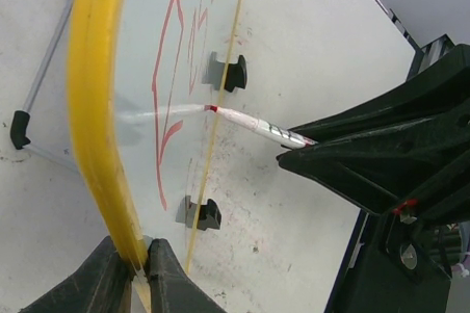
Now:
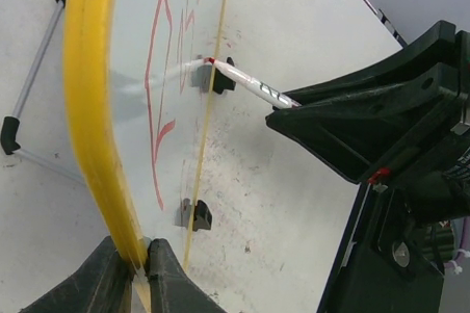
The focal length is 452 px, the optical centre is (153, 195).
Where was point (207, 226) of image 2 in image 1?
[216, 225]
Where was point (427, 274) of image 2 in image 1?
[435, 276]
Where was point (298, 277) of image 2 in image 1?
[306, 277]
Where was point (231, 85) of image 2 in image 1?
[242, 83]
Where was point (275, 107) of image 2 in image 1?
moved
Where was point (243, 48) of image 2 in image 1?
[254, 46]
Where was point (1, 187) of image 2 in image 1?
[10, 182]
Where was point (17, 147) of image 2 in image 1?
[27, 141]
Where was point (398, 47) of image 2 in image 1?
[410, 49]
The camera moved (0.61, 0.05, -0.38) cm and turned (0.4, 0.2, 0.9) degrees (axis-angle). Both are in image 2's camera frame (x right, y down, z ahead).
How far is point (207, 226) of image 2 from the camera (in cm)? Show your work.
Same point in image 1: (216, 225)
Lens distortion: small
Without the rotation = (216, 225) rotated by (-0.4, -0.2, -0.9) degrees = (215, 227)
Shift in x = 215 - 207 = 8 px, too small to triangulate
Estimated depth ≈ 35.1 cm
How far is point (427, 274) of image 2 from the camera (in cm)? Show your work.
Same point in image 1: (435, 276)
Lens distortion: small
Without the rotation = (435, 276) rotated by (-0.4, -0.2, -0.9) degrees = (434, 275)
Shift in x = 434 - 427 = 7 px, too small to triangulate
Estimated depth ≈ 52.3 cm
